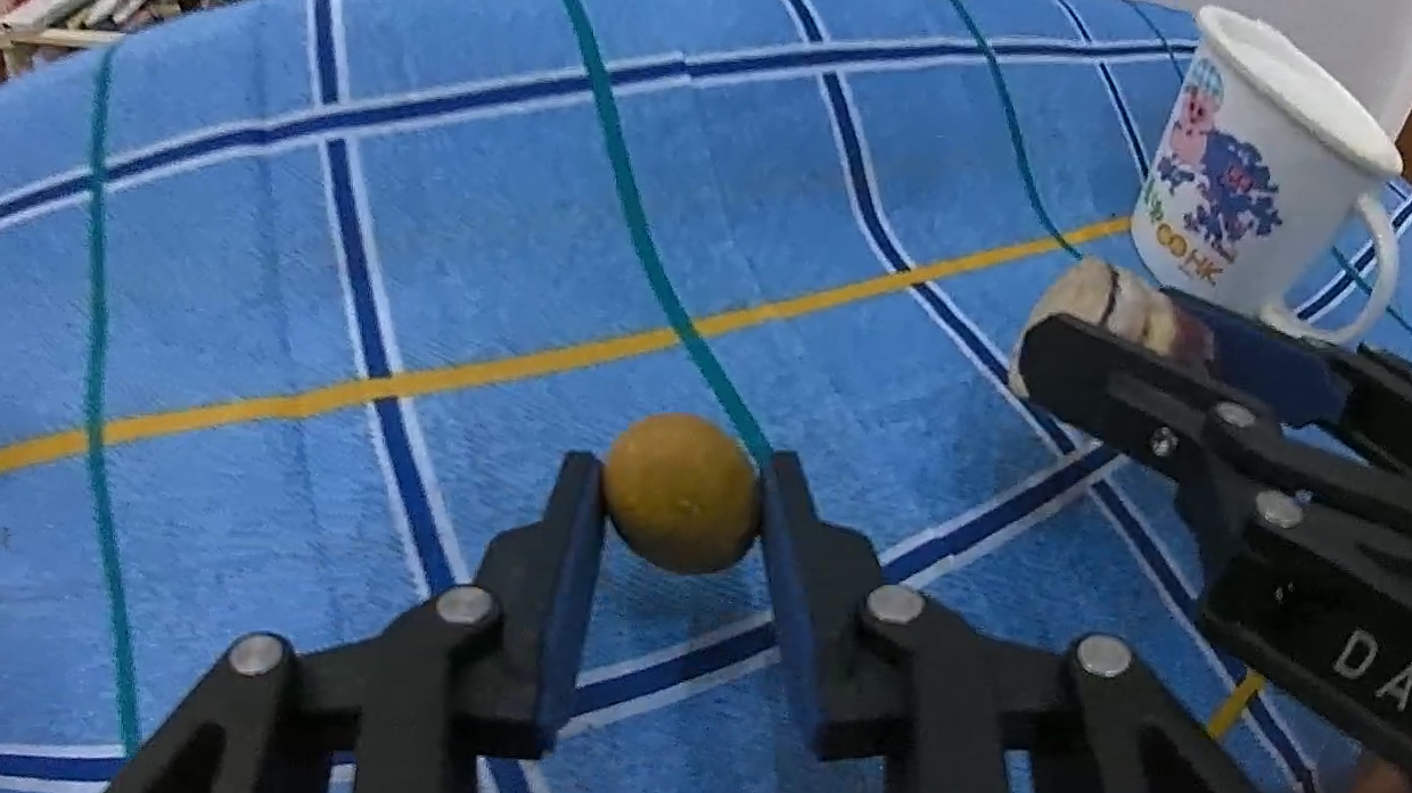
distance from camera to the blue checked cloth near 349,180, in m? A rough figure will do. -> 0.17 metres
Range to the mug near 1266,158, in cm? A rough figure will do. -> 16 centimetres
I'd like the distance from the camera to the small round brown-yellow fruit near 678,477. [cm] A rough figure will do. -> 11 centimetres
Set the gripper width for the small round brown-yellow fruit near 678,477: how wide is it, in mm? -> 25 millimetres
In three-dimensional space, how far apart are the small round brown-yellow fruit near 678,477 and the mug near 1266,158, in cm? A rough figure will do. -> 21 centimetres
